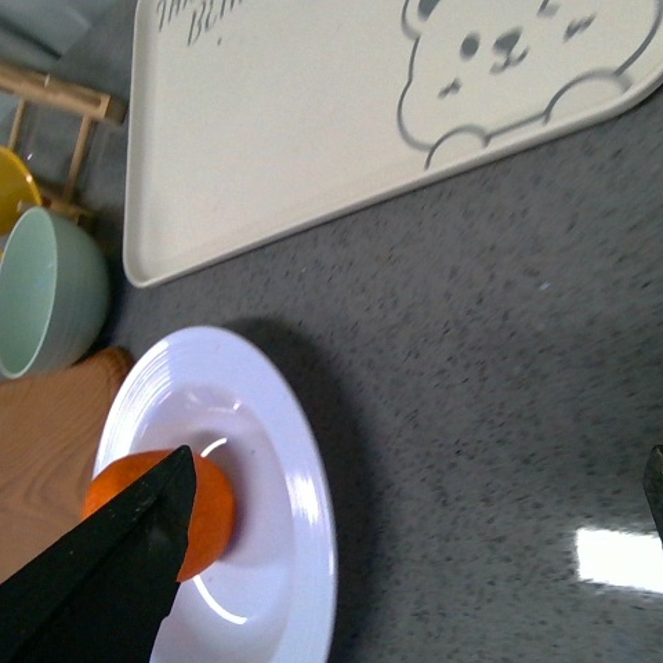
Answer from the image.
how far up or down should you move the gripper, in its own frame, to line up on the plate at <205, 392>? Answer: Down 11.3 centimetres.
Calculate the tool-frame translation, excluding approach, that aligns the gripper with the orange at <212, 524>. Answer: Left 8.6 centimetres / down 15.3 centimetres.
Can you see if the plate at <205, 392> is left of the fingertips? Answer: Yes.
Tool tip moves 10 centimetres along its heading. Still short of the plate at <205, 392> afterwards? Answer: Yes.
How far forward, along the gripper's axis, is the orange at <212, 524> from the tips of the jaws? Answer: About 11.9 centimetres.
